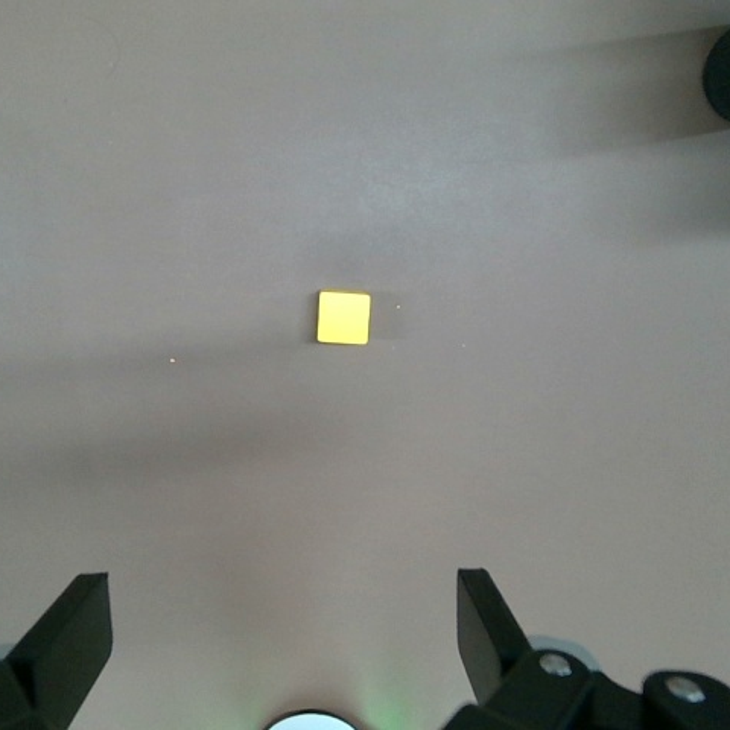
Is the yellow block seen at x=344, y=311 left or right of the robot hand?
The yellow block seen at x=344, y=311? right.
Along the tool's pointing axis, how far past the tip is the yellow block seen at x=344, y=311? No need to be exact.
Approx. 42 cm.
